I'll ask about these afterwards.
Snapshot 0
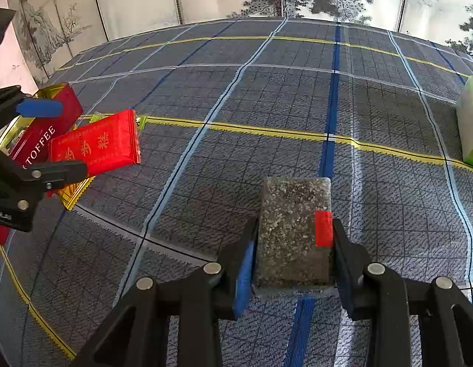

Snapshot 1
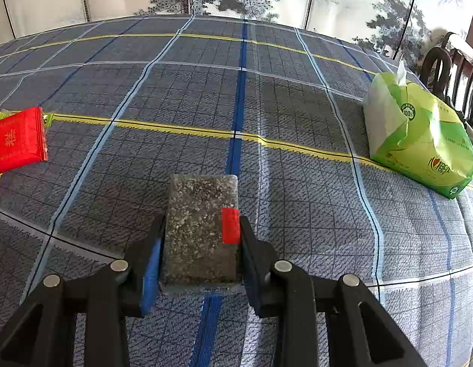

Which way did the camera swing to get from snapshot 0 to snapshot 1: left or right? Right
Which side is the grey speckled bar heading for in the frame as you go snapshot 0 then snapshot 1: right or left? Left
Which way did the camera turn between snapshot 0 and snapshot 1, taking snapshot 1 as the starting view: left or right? Left
